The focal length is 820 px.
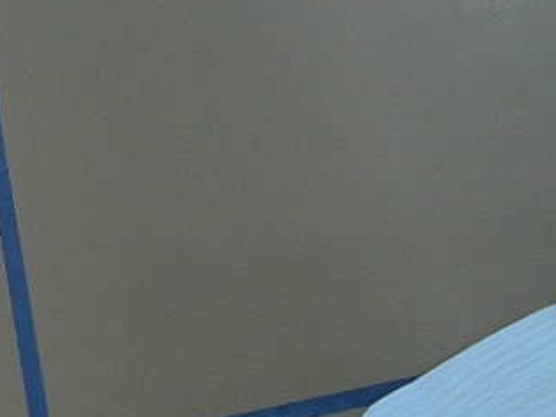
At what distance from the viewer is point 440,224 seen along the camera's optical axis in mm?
465

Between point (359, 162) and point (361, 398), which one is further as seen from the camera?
point (359, 162)

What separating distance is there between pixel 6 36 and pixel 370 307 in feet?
0.841

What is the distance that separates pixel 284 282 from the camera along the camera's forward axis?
17.49 inches

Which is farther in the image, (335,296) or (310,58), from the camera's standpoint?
(310,58)

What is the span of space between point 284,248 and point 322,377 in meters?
0.071

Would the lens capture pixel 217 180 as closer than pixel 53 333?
No

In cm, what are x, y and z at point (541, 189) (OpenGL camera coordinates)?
(14.7, 1.1, -47.8)

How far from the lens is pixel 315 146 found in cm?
46.7

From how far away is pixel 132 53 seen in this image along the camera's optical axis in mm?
468

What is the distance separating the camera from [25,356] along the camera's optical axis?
41.5 centimetres

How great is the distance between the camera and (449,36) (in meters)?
0.496

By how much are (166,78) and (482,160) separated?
0.186m

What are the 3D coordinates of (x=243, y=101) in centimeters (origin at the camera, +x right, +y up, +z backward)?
(-2.0, 6.1, -46.9)

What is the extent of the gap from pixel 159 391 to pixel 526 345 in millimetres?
197

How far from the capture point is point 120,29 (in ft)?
1.544

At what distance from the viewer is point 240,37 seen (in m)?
0.479

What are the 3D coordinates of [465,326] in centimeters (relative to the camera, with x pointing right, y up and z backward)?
(10.0, -6.4, -45.2)

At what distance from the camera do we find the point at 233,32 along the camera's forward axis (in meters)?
0.479

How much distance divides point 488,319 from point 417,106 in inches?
4.96
